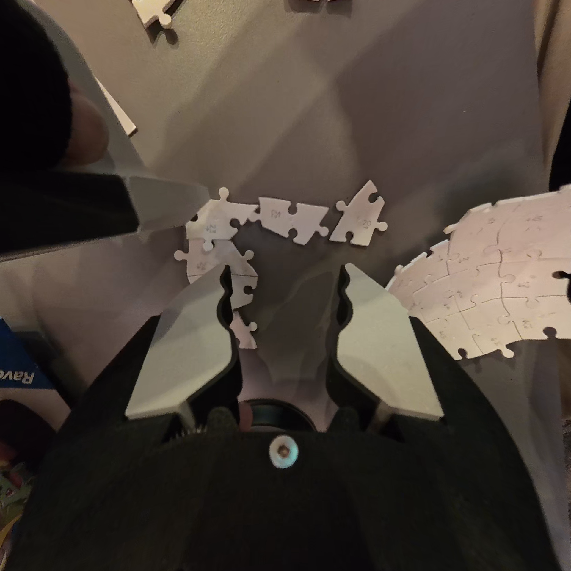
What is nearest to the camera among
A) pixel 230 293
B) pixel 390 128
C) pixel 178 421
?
pixel 178 421

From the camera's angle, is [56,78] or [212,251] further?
[212,251]

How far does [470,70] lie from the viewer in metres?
0.136

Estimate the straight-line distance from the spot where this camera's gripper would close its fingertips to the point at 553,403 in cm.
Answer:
25.6

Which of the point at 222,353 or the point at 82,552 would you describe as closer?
the point at 82,552

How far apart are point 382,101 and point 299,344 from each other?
153 mm

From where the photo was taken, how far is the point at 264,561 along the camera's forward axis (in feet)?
0.120

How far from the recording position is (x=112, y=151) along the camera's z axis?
0.233 feet

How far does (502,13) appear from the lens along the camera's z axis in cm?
13.1

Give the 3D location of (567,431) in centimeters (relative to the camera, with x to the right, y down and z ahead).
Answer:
(146.0, 75.9, 124.1)

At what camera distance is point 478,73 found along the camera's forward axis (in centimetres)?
13.7

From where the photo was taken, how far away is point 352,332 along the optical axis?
0.082 metres

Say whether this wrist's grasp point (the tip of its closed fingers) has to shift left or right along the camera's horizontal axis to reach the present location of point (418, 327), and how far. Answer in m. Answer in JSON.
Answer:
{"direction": "right", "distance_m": 0.047}

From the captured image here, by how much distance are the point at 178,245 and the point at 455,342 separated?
0.192 metres

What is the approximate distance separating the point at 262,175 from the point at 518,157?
161mm

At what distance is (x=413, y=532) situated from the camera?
0.039 meters

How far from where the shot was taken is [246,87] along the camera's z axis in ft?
0.414

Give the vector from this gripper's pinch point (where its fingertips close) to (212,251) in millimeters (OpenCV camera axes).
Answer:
(-44, -10, 1)

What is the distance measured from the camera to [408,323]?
0.086m

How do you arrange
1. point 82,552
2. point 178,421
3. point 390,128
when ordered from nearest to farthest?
point 82,552 < point 178,421 < point 390,128

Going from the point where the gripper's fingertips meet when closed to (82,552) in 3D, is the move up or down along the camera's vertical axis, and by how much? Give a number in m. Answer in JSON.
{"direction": "down", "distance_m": 0.052}

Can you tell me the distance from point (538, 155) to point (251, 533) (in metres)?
0.234

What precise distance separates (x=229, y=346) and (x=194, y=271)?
8.2 centimetres

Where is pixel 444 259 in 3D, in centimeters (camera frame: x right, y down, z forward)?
(9.5, -1.5, 14.4)

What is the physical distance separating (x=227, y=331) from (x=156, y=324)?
27 millimetres

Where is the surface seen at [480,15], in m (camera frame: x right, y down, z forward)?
(0.106, -0.146, 0.130)

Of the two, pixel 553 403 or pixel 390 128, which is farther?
pixel 553 403
